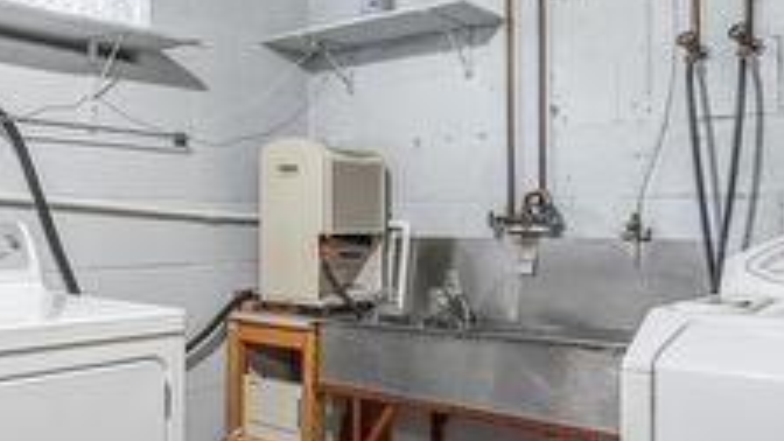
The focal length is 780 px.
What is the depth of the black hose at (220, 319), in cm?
314.5
